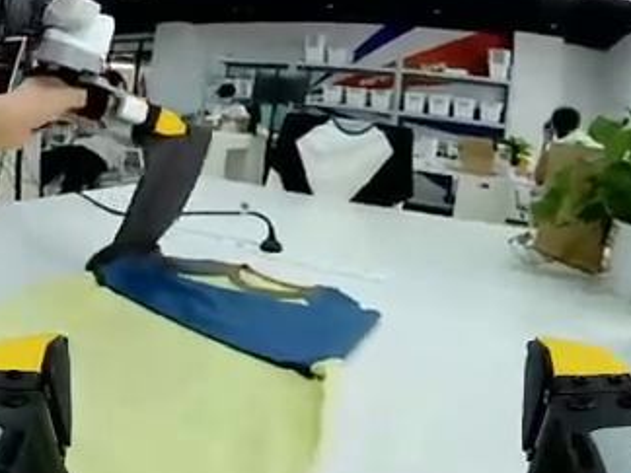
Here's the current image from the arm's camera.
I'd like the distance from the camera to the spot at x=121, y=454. ~0.225 meters.
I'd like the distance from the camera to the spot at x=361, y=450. ~0.272 meters.
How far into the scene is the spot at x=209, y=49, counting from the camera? ~5.431 meters.
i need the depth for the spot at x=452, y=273 ~0.681 meters.
